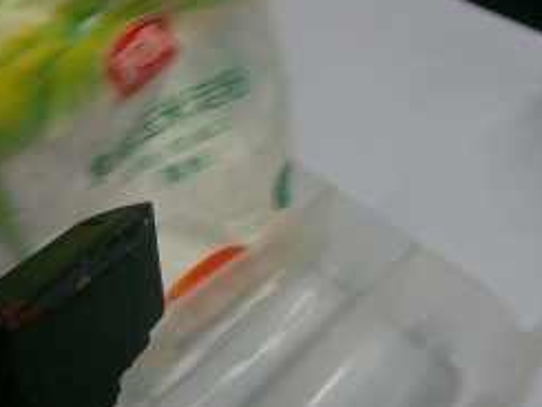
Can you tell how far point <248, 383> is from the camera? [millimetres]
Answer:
It's 232 millimeters away.
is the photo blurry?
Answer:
Yes, it's blurry.
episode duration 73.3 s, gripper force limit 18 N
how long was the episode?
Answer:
73.3 s
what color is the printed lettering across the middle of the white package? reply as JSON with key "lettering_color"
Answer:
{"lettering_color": "green"}
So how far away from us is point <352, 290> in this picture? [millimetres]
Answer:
It's 270 millimeters away.
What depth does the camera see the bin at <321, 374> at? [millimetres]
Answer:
235 millimeters or so.
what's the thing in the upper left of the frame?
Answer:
It's a mostly white plastic package with printing on it.
